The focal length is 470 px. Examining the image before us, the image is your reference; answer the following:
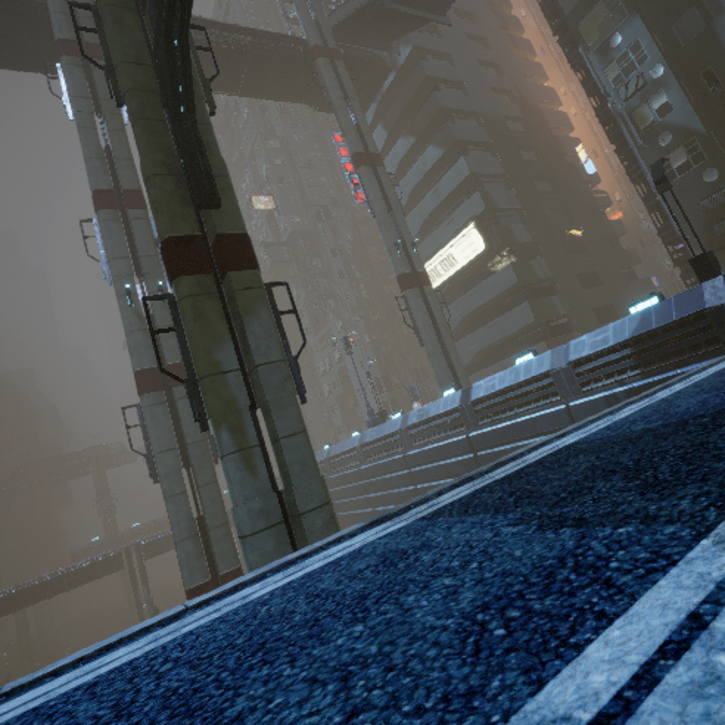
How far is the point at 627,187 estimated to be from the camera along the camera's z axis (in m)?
51.7

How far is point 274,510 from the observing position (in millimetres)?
10678

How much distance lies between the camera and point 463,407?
23105 mm

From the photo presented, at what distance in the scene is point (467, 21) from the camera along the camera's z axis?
138ft

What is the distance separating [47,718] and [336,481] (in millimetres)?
34291

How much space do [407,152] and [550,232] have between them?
13815 mm

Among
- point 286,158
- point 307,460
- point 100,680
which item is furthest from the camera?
point 286,158

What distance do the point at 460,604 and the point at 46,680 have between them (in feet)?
10.9

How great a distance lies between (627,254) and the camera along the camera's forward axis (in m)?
40.1

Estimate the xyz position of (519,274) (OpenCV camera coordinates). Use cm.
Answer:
(1110, -625, 3257)

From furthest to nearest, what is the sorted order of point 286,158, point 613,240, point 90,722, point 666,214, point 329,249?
1. point 286,158
2. point 329,249
3. point 613,240
4. point 666,214
5. point 90,722

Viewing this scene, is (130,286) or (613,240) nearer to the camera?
(130,286)

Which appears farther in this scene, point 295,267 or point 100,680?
point 295,267

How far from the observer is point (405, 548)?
3340 millimetres

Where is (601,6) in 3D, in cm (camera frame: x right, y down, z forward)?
(1268, -1888, 2343)

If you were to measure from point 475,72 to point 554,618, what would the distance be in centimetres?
4592

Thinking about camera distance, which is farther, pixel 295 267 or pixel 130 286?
pixel 295 267

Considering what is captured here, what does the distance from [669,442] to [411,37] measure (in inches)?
1655

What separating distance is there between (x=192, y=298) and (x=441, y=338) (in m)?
19.3

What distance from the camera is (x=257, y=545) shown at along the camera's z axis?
10.3 meters

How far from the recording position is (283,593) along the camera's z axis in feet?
11.1

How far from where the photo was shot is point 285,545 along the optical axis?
10.6 meters

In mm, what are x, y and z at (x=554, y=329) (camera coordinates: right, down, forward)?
(13789, -2433, 33154)
